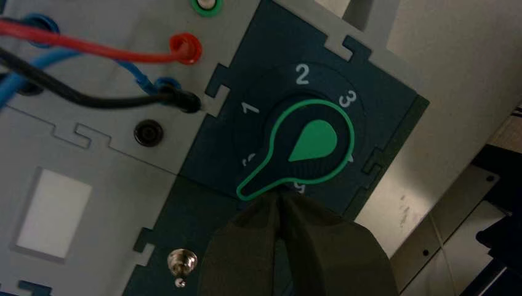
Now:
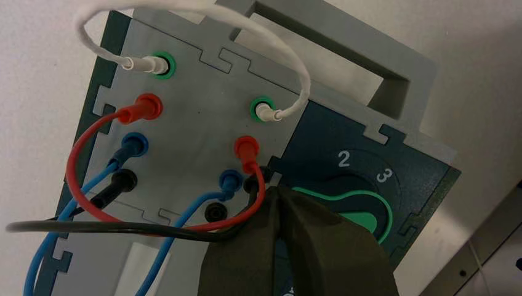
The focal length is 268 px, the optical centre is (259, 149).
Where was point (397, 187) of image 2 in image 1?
[362, 115]
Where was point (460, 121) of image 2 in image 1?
[429, 78]
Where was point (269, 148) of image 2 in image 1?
[214, 53]
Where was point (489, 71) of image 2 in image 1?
[458, 26]
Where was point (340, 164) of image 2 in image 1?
[298, 80]
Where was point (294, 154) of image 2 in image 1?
[244, 63]
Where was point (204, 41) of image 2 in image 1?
out of view
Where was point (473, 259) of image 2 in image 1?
[435, 237]
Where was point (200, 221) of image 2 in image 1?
[130, 142]
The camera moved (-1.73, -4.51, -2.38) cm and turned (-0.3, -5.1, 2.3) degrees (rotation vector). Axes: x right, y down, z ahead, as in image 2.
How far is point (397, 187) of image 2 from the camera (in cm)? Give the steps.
Same point in image 1: (362, 115)
Lens distortion: small
Without the rotation = (362, 115) rotated by (0.3, 5.1, -2.3) degrees = (389, 107)
Parallax in y = 107 − 187 = -80 px
Pixels from centre = 107 − 149 = -42 px
Depth = (focal length × move down − pixels from centre × move ahead) / parallax = (268 × (-4.51) − (-42) × (-2.38)) / (-80) = (-1208.68 − 99.96) / (-80) = -1308.64 / (-80) = 16.4 cm
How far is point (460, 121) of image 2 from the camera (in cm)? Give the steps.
Same point in image 1: (429, 78)
Lens distortion: small
Without the rotation = (429, 78) rotated by (0.3, 5.1, -2.3) degrees = (462, 64)
Parallax in y = 64 − 121 = -57 px
Pixels from centre = 64 − 149 = -85 px
Depth = (focal length × move down − pixels from centre × move ahead) / parallax = (268 × (-4.51) − (-85) × (-2.38)) / (-57) = (-1208.68 − 202.3) / (-57) = -1410.98 / (-57) = 24.8 cm
